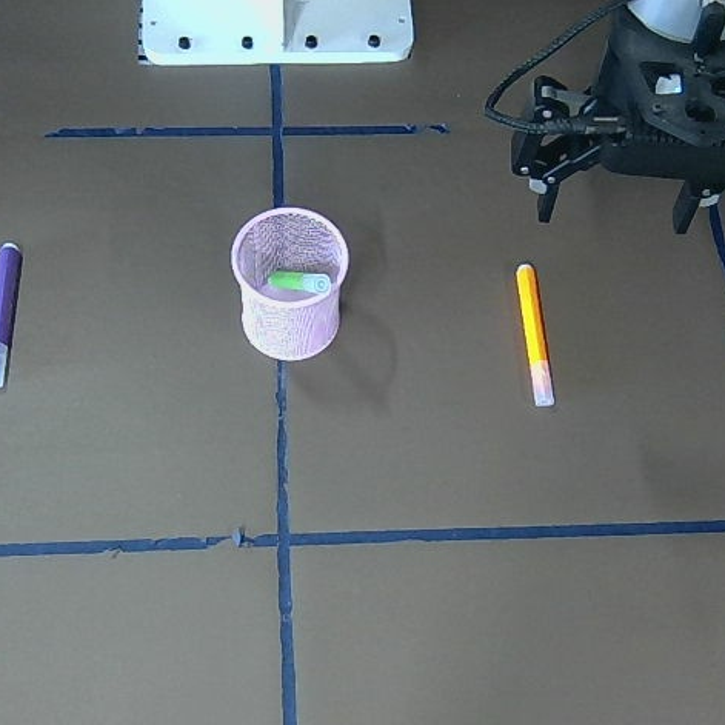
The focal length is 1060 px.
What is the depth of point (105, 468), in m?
0.85
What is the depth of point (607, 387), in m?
0.91
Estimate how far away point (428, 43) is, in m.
1.05
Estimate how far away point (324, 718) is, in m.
0.78
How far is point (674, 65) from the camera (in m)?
0.56
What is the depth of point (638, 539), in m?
0.85
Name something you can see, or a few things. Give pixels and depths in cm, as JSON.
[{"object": "orange highlighter pen", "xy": [534, 325], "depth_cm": 91.4}, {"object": "purple highlighter pen", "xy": [8, 265], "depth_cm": 91.7}]
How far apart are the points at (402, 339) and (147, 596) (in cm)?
30.2
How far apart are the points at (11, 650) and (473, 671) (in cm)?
34.5
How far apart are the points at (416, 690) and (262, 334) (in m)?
0.31
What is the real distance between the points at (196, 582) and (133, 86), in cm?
49.0
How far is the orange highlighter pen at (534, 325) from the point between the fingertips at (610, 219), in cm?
20.1
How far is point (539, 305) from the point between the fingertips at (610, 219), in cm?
20.4
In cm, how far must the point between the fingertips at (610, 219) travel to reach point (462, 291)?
22.6
